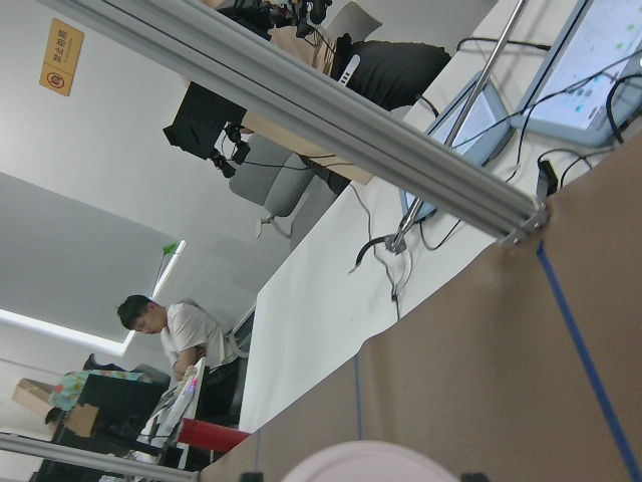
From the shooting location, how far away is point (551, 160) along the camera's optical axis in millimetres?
747

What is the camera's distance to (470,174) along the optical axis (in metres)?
0.527

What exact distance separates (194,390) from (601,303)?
1.916m

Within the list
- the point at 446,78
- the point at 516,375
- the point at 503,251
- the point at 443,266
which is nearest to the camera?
the point at 516,375

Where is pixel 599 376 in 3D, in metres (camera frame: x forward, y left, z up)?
(0.454, -0.272, -0.134)

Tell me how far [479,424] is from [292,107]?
16.77 inches

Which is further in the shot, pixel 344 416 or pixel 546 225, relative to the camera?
pixel 344 416

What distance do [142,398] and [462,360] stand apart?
1780mm

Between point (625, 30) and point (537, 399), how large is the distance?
55.3cm

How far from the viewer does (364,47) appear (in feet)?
4.856

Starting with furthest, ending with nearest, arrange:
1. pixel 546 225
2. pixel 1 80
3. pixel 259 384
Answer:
pixel 1 80 → pixel 259 384 → pixel 546 225

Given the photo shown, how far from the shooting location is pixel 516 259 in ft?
1.968

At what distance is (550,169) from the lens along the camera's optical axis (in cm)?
68.3

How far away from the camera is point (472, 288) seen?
2.136 feet

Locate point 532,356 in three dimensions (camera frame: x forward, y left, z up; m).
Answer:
(0.528, -0.239, -0.134)

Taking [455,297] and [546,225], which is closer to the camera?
[546,225]

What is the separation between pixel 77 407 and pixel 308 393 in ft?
4.801

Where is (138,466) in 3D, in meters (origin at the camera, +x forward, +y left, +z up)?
(1.238, 0.490, -0.607)

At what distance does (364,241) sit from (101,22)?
2.937 ft

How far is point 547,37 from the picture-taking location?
34.25 inches

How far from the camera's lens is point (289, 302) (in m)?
1.514

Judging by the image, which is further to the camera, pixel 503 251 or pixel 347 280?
pixel 347 280

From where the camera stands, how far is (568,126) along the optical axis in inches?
27.91
